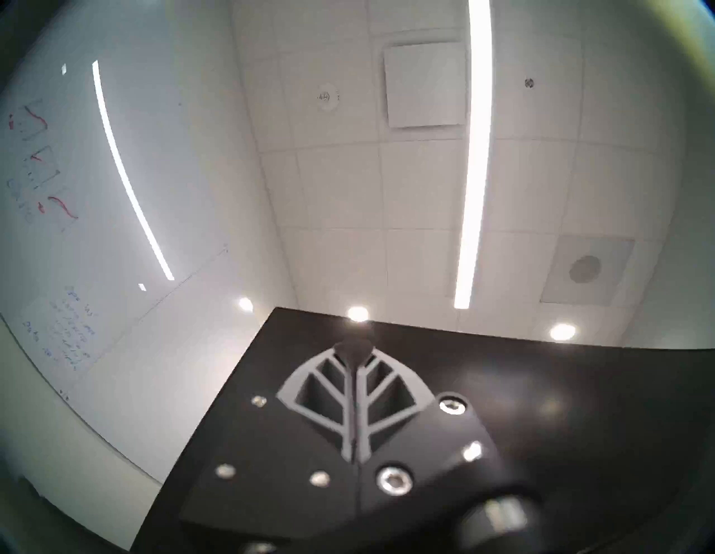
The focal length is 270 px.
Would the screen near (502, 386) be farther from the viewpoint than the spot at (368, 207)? no
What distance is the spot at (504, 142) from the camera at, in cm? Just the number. 150.0
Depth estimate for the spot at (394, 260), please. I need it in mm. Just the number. 2166
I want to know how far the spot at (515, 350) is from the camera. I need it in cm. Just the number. 17.5
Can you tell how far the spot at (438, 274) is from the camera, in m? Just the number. 2.121
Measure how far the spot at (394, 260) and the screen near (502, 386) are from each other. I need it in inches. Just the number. 80.0
